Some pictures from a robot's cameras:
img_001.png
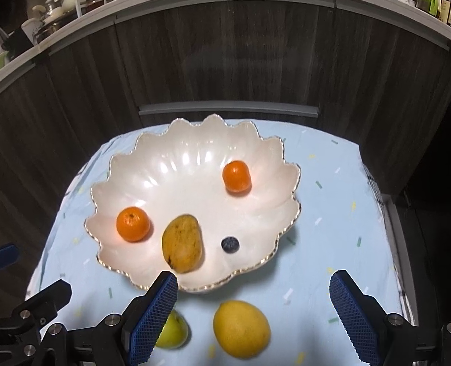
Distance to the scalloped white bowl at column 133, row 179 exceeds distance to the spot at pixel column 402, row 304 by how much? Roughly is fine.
161 mm

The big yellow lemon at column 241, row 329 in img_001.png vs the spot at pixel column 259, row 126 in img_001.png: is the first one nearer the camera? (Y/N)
Y

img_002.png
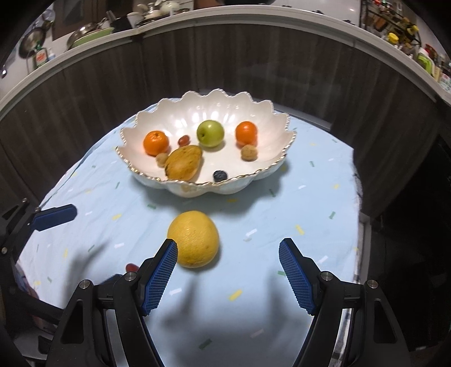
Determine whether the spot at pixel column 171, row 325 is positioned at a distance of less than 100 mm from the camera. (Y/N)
N

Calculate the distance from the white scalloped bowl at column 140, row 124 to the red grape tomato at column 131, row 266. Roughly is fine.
252 mm

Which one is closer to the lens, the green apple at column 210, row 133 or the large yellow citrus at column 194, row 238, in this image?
the large yellow citrus

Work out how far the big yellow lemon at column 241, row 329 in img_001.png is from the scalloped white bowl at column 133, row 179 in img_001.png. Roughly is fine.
275 mm

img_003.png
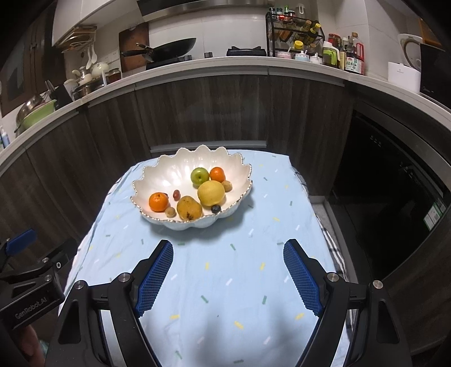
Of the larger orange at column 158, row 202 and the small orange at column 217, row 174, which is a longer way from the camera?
the small orange

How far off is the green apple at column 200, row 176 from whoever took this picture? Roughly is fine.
424 mm

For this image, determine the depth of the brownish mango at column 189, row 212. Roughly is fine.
339 mm

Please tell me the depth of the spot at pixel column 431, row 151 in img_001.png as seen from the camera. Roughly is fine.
499 mm

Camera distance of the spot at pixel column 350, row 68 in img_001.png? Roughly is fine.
485 mm

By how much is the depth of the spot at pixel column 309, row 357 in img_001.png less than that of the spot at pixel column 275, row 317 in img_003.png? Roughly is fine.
34 mm

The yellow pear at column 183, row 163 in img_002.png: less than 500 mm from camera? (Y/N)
Y

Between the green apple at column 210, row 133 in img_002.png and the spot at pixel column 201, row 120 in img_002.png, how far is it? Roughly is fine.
97 mm

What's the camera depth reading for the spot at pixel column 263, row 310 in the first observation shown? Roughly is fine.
222 mm

